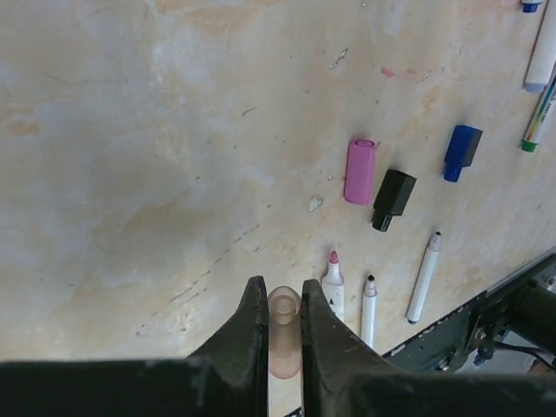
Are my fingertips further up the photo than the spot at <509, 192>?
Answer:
no
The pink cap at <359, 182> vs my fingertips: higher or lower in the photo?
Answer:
higher
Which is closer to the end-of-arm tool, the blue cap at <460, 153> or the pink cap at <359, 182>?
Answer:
pink cap
